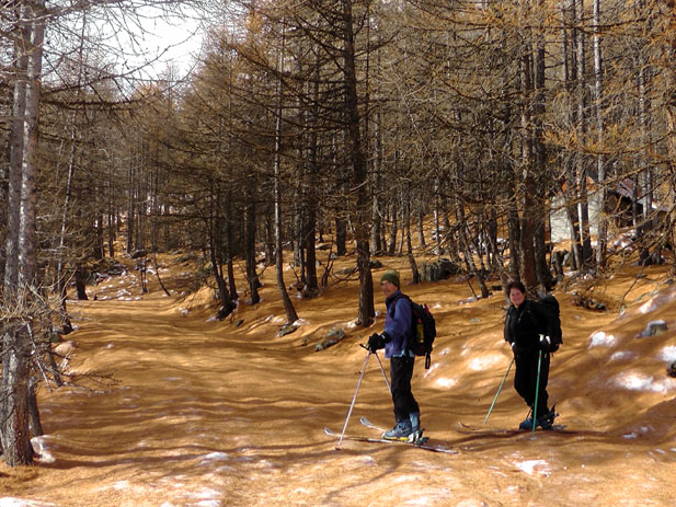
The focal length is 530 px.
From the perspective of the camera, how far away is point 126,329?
66.2ft

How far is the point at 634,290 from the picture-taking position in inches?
521

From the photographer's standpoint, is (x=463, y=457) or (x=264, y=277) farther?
(x=264, y=277)

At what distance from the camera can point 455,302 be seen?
1690cm

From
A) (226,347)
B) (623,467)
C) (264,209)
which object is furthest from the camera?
(264,209)

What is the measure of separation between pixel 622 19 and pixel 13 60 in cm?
1046

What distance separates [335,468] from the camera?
18.5 feet

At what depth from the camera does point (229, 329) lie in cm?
2270

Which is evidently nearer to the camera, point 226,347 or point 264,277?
point 226,347

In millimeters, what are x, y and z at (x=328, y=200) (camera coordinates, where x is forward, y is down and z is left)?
(14346, -1421, 259)

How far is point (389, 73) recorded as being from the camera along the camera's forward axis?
12.2 m

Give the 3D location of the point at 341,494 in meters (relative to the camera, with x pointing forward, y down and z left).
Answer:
(4.83, 2.20, -0.03)

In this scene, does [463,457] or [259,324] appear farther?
[259,324]

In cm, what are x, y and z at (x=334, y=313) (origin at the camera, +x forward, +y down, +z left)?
(1883, 214, 11)

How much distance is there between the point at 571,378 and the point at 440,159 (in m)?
5.21

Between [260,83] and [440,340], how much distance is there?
9647mm

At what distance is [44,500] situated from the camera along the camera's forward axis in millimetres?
5051

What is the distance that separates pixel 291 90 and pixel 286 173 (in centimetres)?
268

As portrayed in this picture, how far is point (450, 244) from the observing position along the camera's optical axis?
41.6ft

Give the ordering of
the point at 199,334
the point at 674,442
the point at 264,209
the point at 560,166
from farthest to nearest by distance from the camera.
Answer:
the point at 264,209, the point at 199,334, the point at 560,166, the point at 674,442

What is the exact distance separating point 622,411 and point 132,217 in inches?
1886

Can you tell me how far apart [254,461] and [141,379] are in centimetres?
609

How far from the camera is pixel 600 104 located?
10357mm
